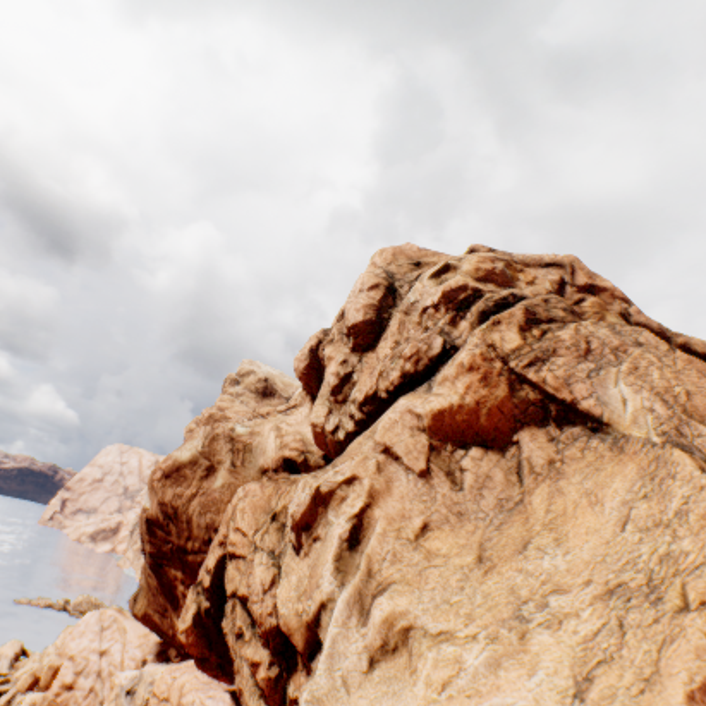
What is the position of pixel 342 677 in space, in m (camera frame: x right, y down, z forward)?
(-0.43, 8.30, 15.56)

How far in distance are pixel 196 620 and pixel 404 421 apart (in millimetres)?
12152

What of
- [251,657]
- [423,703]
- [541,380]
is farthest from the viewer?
[541,380]

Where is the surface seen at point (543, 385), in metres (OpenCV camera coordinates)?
(7.03, 1.09, 22.47)

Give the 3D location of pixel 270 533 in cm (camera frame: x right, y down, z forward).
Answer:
(-343, 702, 2256)

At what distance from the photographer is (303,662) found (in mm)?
20135

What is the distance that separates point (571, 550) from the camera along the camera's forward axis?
1789 centimetres

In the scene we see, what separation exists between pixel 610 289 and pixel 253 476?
22875 mm

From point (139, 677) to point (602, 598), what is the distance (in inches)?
1299

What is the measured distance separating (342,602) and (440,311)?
485 inches

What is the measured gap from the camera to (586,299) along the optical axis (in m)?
31.6

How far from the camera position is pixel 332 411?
26.0 metres

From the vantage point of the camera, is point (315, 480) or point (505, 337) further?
point (505, 337)

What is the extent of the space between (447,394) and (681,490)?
739 cm

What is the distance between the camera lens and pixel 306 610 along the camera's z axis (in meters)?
18.4

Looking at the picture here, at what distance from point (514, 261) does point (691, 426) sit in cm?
1227

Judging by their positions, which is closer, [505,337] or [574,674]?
[574,674]

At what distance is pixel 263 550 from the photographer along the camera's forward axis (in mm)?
21602

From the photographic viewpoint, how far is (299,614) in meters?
18.6

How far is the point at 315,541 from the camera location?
19.8 m

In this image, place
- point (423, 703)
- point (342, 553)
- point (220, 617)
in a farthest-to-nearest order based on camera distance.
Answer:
point (220, 617) → point (342, 553) → point (423, 703)

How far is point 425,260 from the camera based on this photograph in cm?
3072
